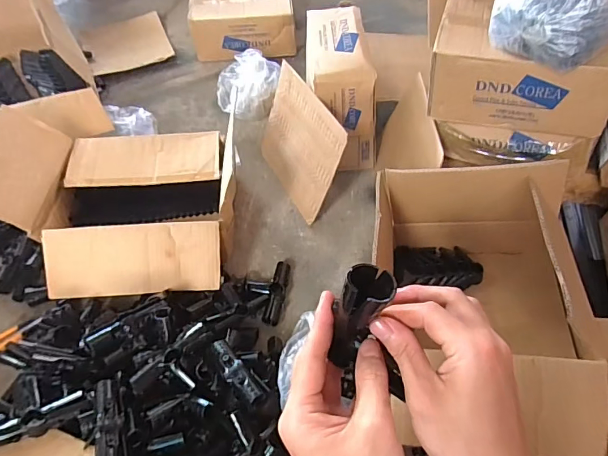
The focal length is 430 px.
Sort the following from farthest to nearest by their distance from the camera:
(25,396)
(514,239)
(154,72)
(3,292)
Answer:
1. (154,72)
2. (3,292)
3. (514,239)
4. (25,396)

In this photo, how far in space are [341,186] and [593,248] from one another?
0.598 meters

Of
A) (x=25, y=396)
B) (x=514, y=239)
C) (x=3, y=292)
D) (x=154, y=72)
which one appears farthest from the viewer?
(x=154, y=72)

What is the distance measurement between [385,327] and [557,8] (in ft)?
1.942

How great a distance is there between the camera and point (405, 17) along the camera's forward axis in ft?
5.026

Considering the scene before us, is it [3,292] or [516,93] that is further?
[3,292]

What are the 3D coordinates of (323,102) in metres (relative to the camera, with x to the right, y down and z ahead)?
(0.048, -0.278, 0.943)

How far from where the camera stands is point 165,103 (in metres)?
1.339

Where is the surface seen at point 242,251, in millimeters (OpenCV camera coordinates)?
(-130, 52, 986)

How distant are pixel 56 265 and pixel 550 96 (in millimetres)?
938

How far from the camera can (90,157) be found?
1.009m

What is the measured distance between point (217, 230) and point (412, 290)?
60.0cm

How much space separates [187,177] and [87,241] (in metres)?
0.243

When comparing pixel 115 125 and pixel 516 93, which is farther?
pixel 115 125

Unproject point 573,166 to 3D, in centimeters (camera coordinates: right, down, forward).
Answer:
(55.3, -12.7, 81.1)

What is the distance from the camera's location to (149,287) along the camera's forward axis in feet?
2.861

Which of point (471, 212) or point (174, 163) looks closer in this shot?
point (471, 212)

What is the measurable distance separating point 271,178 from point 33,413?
26.51 inches

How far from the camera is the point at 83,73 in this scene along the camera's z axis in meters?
1.198

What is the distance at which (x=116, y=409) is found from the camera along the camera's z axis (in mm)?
662

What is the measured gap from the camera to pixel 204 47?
144.0 centimetres

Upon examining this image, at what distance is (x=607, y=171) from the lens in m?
0.803

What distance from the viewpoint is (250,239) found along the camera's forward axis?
39.74 inches
